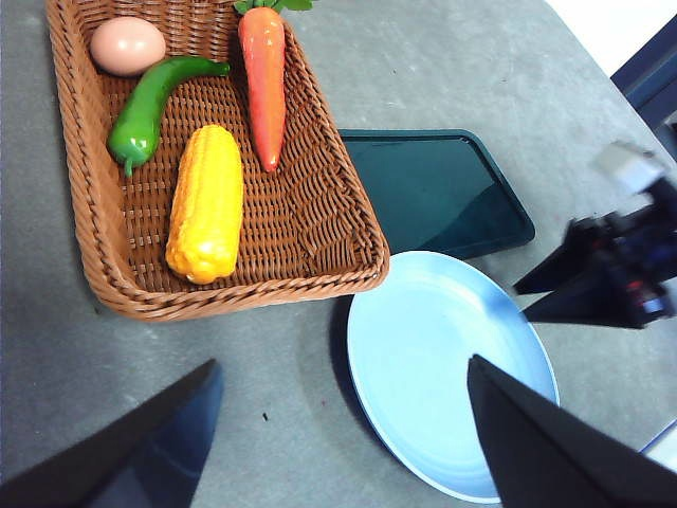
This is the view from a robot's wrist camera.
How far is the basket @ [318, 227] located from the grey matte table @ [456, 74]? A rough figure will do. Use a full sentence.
Measured point to point, the basket @ [318, 227] and the grey matte table @ [456, 74] are 0.42 metres apart.

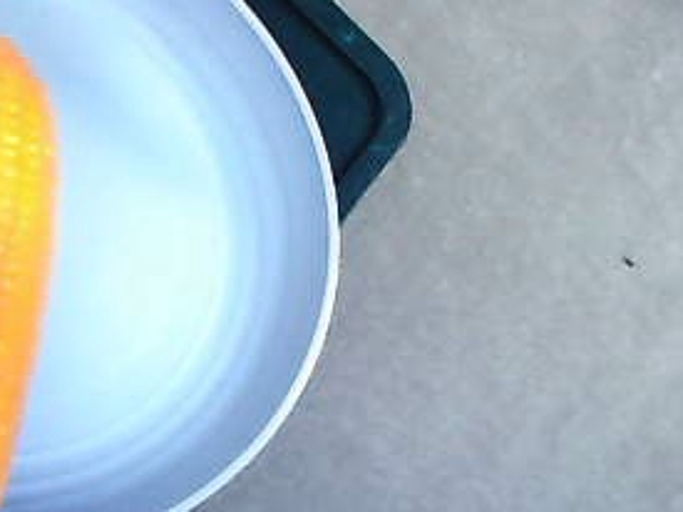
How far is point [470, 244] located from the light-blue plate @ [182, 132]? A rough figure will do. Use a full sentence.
Measured point to point, point [470, 244] and the light-blue plate @ [182, 132] are 0.11 metres apart.

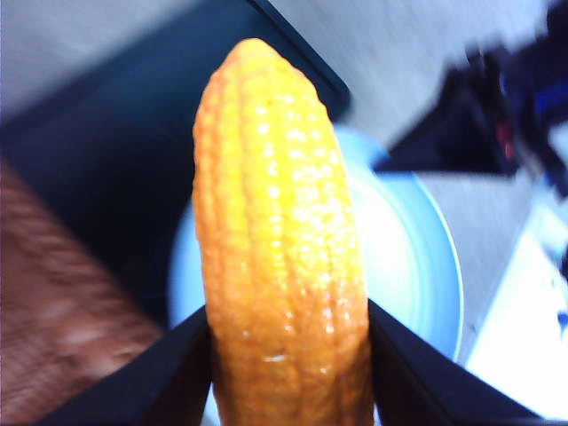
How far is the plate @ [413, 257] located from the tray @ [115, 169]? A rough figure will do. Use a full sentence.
Measured point to point, the plate @ [413, 257] and the tray @ [115, 169] are 0.22 metres apart.

